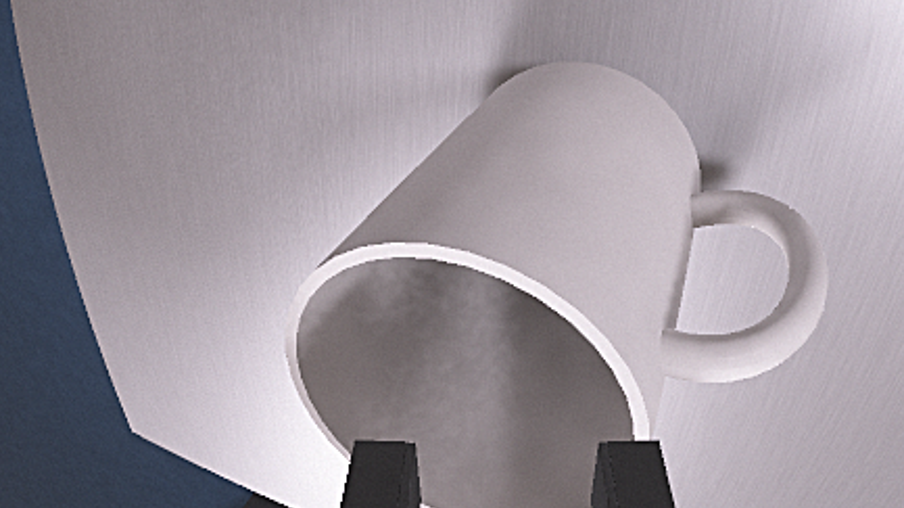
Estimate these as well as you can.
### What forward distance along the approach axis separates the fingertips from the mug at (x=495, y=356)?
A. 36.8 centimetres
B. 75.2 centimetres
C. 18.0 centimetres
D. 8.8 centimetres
D.

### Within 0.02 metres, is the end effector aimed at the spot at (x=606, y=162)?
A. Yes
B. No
B.

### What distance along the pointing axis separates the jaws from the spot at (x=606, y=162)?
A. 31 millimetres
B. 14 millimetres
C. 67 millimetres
C.

